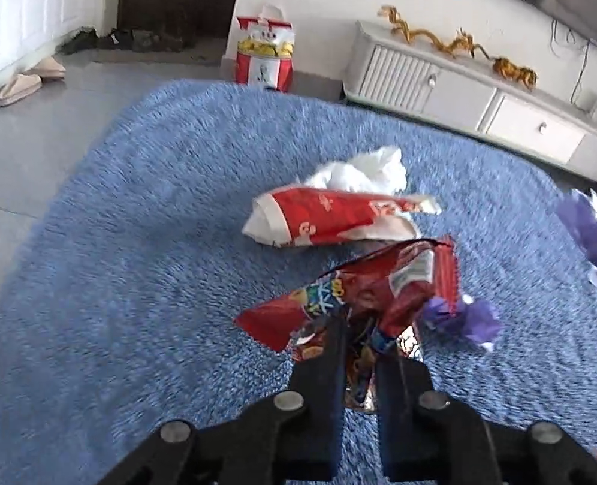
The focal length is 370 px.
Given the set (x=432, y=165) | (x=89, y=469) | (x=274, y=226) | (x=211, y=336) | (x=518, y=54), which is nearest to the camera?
(x=89, y=469)

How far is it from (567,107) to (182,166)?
1992mm

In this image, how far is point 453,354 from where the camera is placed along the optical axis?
230mm

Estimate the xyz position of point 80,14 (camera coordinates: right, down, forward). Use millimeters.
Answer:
(-1443, -1369, 1669)

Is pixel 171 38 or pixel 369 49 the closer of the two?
pixel 369 49

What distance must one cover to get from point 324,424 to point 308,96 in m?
1.620

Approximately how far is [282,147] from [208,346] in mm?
233

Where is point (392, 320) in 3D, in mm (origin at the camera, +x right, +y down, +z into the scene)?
(26, 22, 101)

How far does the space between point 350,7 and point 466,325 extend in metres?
1.602

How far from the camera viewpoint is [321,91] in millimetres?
1591

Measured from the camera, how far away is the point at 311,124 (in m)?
0.419

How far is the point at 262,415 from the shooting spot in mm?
73

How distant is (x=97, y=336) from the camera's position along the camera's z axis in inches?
7.66

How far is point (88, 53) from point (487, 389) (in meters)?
2.305

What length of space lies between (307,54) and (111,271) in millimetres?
1627

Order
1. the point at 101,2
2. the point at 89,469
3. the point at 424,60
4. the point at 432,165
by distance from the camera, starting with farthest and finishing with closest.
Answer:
1. the point at 101,2
2. the point at 424,60
3. the point at 432,165
4. the point at 89,469

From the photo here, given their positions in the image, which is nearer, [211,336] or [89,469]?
[89,469]

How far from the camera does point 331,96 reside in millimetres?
1570

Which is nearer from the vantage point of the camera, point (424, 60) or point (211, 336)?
point (211, 336)

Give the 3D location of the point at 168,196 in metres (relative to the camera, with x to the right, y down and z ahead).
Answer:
(-0.108, -0.036, 0.291)

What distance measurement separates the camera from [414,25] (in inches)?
54.91

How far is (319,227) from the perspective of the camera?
9.63 inches

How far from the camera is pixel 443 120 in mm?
1456
